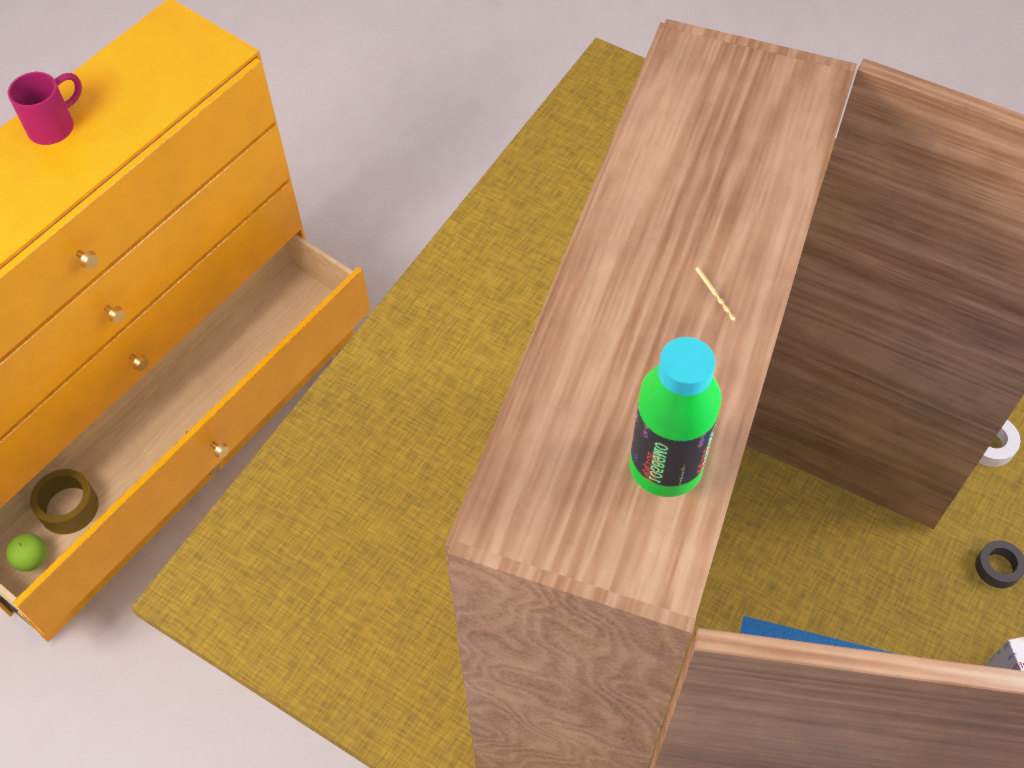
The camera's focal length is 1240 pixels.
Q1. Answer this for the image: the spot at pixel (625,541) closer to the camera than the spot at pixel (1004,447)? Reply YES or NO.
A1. YES

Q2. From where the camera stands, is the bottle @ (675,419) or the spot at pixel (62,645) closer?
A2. the bottle @ (675,419)

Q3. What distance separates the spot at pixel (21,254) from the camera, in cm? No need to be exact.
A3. 173 cm

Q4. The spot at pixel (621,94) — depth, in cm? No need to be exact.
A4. 178 cm

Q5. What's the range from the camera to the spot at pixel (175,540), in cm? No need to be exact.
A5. 226 cm

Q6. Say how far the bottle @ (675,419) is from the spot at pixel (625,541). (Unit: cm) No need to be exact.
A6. 10 cm

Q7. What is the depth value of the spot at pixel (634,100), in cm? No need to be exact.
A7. 95 cm

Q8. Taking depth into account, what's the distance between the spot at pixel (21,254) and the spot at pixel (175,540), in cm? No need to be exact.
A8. 71 cm

